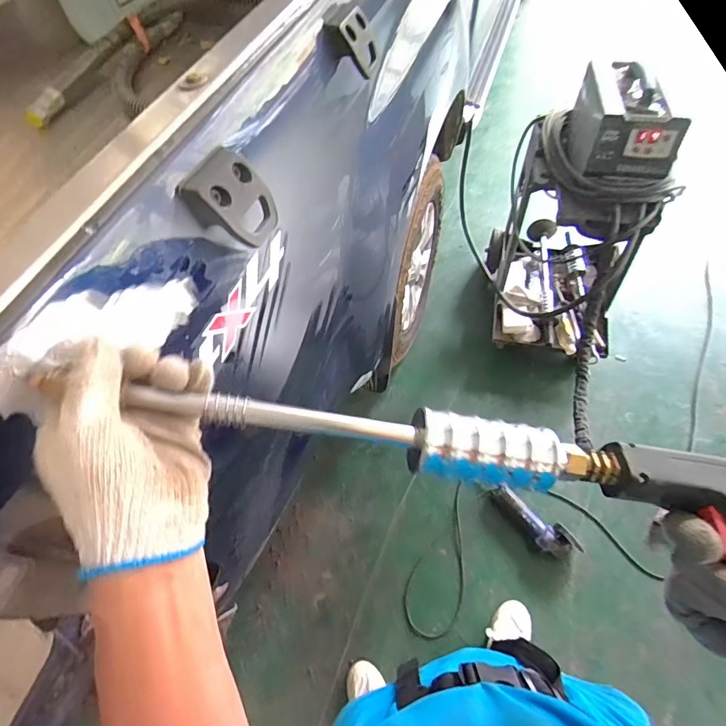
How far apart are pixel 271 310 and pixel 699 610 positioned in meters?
0.497

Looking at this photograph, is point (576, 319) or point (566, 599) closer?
point (566, 599)

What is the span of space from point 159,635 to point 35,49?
201.2 centimetres

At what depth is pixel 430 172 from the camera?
1.241 meters

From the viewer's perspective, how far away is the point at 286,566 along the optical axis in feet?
4.481

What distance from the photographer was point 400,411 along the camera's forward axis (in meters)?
1.610

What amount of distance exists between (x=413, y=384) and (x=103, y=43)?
1531 mm

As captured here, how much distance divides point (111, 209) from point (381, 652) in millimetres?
1323

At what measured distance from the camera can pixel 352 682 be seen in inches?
46.26

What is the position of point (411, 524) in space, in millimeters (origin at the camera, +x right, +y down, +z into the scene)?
(149, 499, 1335)

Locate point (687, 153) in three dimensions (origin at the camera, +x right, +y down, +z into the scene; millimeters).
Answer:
(1245, -805, 1654)

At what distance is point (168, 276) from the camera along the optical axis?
1.281 ft

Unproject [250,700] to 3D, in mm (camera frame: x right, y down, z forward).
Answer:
(-312, 931, 1191)

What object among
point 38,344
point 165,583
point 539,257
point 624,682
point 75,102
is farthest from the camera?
point 539,257

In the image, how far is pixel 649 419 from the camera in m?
1.471

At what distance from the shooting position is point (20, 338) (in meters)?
0.297

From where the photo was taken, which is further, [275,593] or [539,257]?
[539,257]

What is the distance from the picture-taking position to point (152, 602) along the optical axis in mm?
234

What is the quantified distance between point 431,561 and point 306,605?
1.328ft

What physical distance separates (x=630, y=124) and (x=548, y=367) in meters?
0.789

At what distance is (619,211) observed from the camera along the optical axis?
41.08 inches

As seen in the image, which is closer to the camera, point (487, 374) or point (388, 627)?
point (388, 627)

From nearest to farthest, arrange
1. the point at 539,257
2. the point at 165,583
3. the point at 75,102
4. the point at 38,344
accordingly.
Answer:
the point at 165,583 → the point at 38,344 → the point at 75,102 → the point at 539,257
